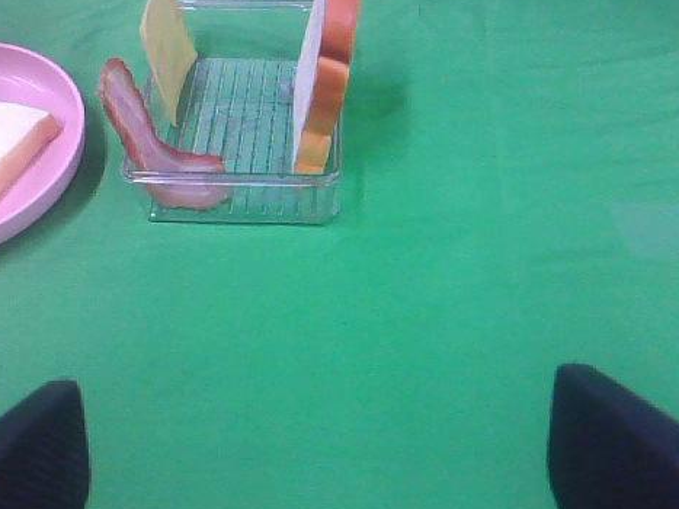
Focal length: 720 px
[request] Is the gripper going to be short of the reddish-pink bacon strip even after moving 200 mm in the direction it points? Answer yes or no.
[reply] Yes.
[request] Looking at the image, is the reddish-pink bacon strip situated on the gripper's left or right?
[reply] left
